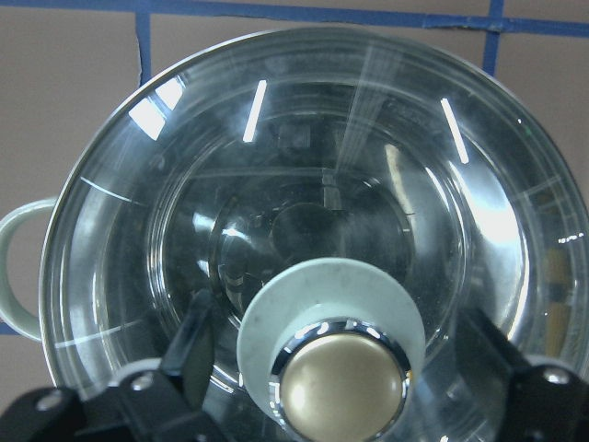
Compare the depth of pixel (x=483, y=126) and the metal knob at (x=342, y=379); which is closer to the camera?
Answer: metal knob at (x=342, y=379)
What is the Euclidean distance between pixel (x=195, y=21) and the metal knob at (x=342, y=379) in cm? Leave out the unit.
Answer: 26.9
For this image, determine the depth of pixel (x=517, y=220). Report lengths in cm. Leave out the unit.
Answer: 19.0
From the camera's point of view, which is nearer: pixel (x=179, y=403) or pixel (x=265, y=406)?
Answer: pixel (x=179, y=403)
